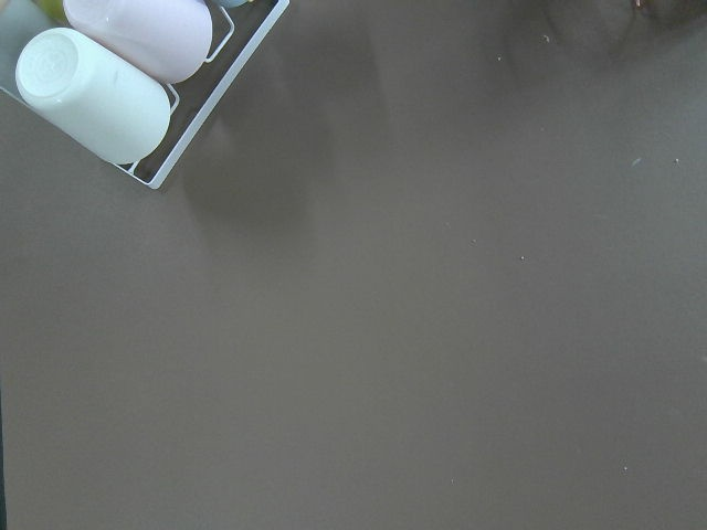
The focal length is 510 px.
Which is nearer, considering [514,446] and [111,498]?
[514,446]

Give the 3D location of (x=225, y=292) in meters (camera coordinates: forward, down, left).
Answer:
(0.452, 0.021, 0.113)

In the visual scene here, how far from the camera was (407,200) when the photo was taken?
1.467 feet

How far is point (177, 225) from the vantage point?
1.535ft

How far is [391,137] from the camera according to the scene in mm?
458

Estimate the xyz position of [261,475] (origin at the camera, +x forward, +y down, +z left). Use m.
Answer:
(0.423, 0.171, 0.076)

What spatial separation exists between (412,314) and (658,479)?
0.735 feet

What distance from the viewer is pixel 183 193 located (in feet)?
1.549

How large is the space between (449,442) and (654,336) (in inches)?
7.20

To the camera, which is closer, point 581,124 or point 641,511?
point 641,511

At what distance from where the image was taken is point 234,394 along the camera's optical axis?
43.7 centimetres

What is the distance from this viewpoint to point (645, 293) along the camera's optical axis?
0.412 meters

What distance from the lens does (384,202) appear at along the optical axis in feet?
1.473

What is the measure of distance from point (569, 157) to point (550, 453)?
0.799ft

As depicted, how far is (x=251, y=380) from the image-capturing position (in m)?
0.437

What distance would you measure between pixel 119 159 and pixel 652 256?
42.7 cm

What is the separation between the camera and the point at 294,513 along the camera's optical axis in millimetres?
415

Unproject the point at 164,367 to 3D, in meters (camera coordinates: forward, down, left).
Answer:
(0.447, 0.086, 0.165)

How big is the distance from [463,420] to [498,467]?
0.145ft

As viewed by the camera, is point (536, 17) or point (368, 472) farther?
point (536, 17)

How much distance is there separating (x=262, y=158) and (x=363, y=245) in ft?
0.410
